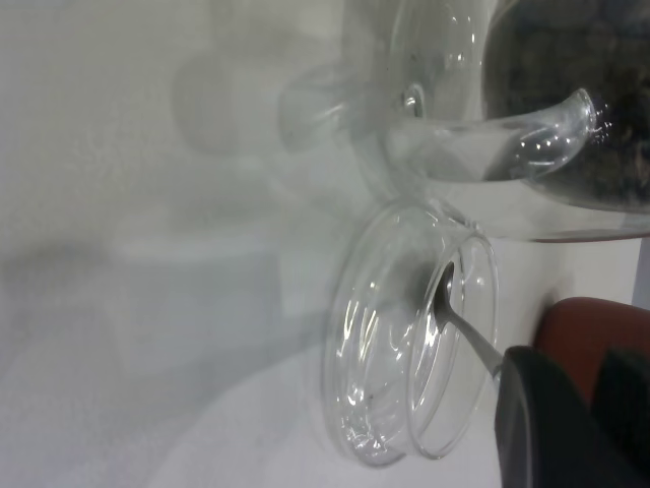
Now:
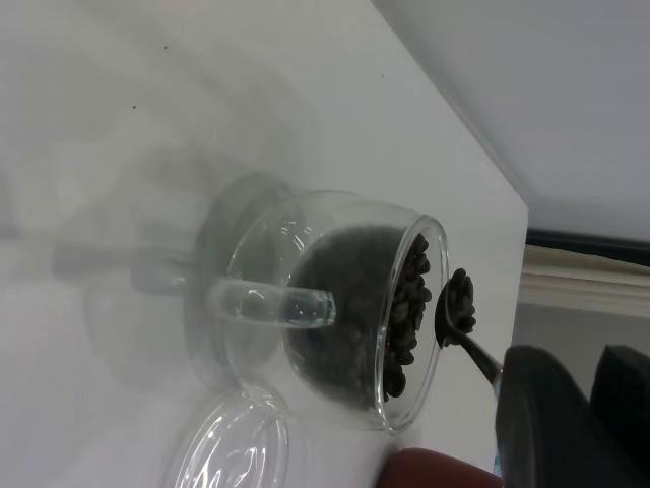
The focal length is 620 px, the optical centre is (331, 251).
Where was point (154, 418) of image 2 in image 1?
[283, 299]
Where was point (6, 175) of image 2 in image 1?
out of view
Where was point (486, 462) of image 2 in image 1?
[630, 296]
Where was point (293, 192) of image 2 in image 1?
out of view
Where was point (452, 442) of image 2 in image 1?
[602, 281]
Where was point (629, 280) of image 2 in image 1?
out of view
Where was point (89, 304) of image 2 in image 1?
[159, 136]
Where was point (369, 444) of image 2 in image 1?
[527, 296]
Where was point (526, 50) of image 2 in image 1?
out of view
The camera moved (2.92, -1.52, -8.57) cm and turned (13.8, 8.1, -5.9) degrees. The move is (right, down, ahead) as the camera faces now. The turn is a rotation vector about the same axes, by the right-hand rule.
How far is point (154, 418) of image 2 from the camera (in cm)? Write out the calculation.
Match in image 1: (283, 299)
Lens distortion: small
With the camera's turn undone = (283, 299) rotated by (-13.8, -8.1, 5.9) degrees = (175, 448)
Disparity in y = 448 - 418 = 30 px
Pixels from centre = 448 - 251 = 197 px
Depth = (focal length × move down - pixels from centre × move ahead) / disparity = (620 × (-1.52) - 197 × (-8.57)) / 30 = (-942.4 - (-1688.29)) / 30 = 745.89 / 30 = 24.9 cm
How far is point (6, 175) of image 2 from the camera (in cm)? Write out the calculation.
Match in image 1: out of view, so can't triangulate
Depth ≈ 17.2 cm
